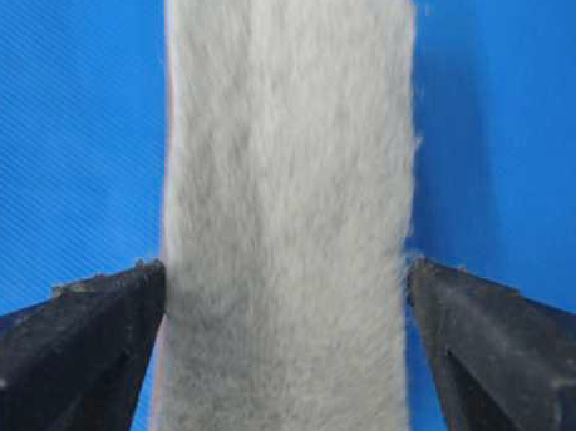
Depth reading at pixel 453,24? Measure in cm. Round it.
Answer: The distance from the camera to pixel 453,24 is 21 cm.
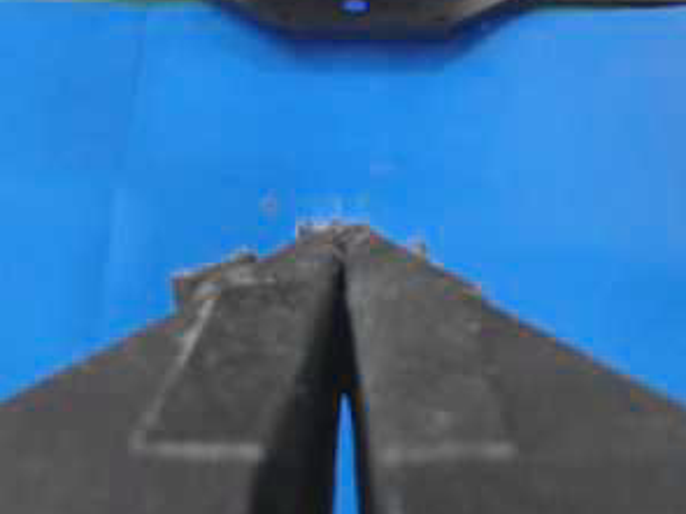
Depth reading at pixel 196,168? Measure in cm. Round it.
Answer: The distance from the camera to pixel 196,168 is 66 cm.
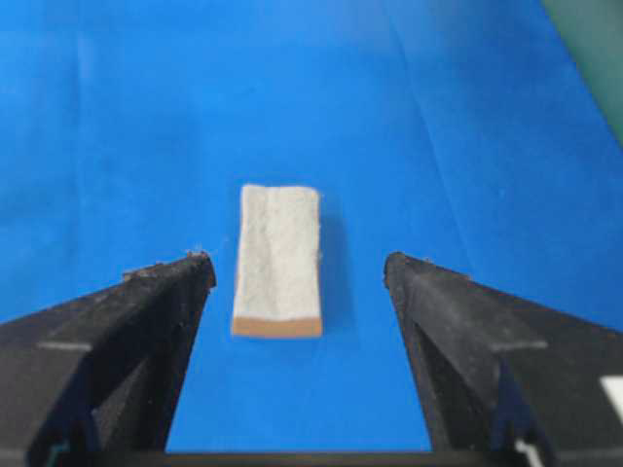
Depth reading at pixel 309,113? Measure in cm. Round it.
Answer: The distance from the camera to pixel 309,113 is 52 cm.
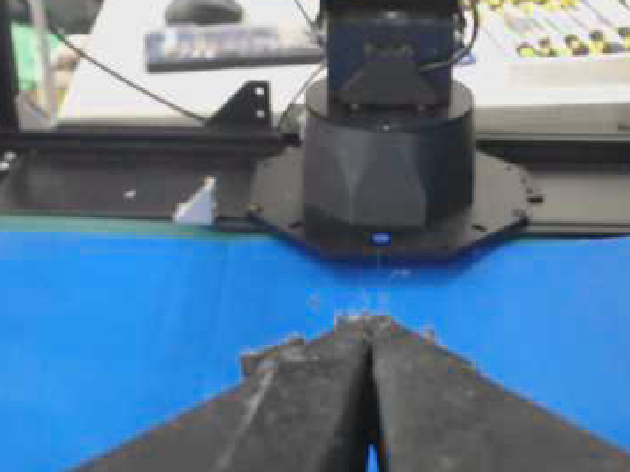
Depth reading at pixel 225,198? Measure in cm. Round it.
Answer: The distance from the camera to pixel 225,198 is 86 cm.
